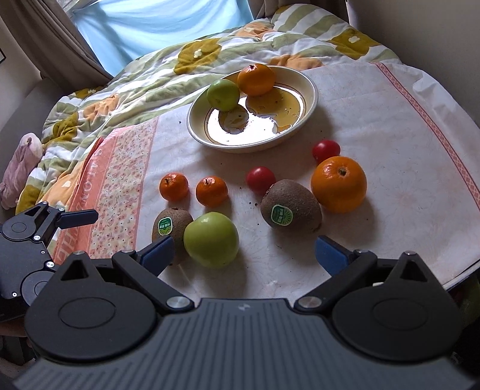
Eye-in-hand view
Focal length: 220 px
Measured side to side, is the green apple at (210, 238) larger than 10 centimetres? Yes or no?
No
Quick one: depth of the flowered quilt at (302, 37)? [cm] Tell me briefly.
About 73.5 centimetres from the camera.
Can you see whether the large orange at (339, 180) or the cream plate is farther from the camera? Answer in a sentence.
The cream plate sits farther back.
